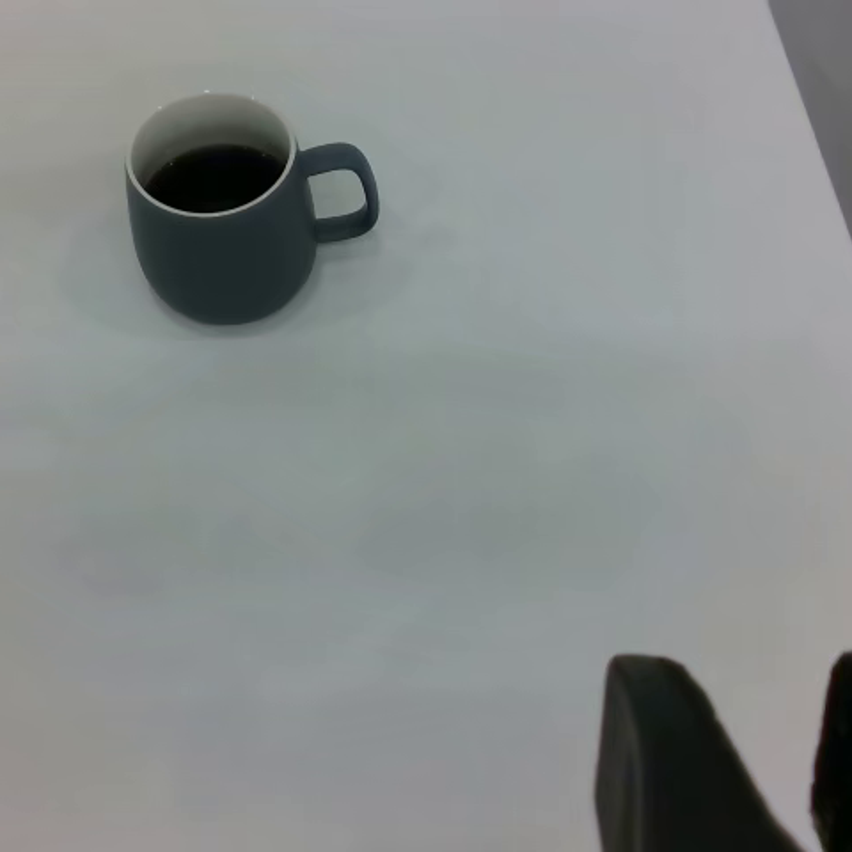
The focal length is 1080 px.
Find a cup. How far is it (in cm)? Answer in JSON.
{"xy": [222, 238], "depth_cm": 51.5}
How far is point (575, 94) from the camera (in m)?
0.65
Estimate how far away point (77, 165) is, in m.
0.63
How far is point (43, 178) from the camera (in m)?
0.63
